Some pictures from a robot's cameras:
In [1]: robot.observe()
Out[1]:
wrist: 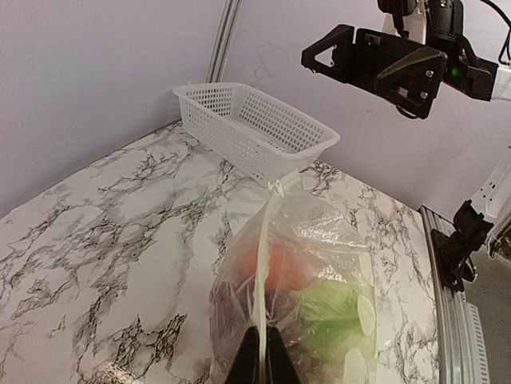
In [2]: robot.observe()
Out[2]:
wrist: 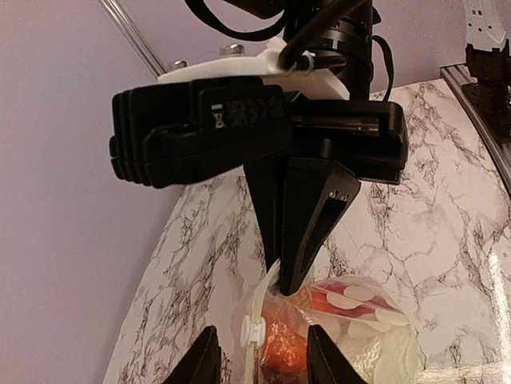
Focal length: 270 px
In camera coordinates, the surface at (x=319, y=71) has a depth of 9.2 cm.
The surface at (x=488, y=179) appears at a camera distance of 30.7 cm.
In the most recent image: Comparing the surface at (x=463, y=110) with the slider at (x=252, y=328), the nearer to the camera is the slider at (x=252, y=328).
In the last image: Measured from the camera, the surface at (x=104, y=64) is 55.5 cm away.
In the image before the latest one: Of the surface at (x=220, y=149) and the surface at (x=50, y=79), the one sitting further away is the surface at (x=220, y=149).
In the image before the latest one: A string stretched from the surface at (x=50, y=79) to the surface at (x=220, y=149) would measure 36.5 cm.
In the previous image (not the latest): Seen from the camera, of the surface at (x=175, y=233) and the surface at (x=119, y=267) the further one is the surface at (x=175, y=233).
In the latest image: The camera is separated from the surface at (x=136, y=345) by 42.8 cm.
